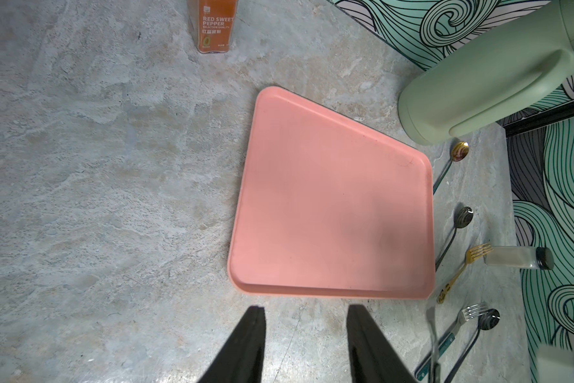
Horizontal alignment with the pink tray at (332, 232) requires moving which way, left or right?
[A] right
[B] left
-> [A] right
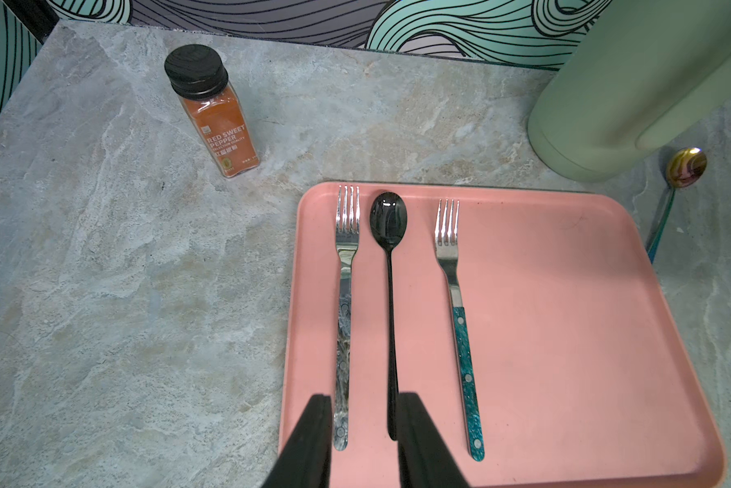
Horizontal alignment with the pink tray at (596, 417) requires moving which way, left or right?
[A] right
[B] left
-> [A] right
